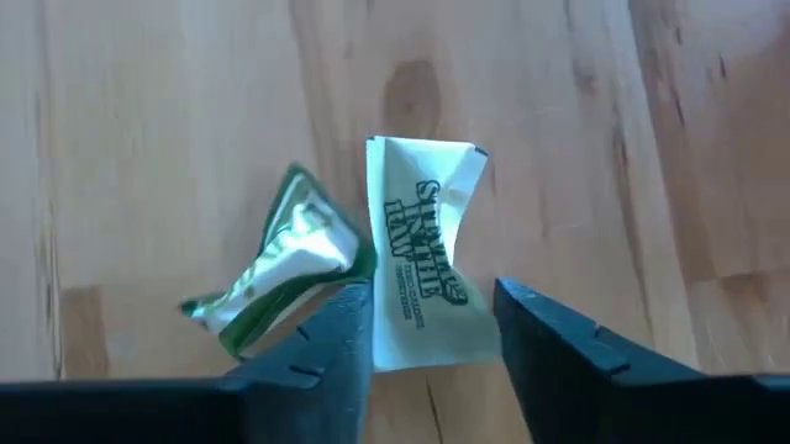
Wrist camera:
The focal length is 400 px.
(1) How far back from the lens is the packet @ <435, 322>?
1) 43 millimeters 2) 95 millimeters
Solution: 2
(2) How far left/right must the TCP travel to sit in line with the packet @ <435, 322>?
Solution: 2 millimeters left
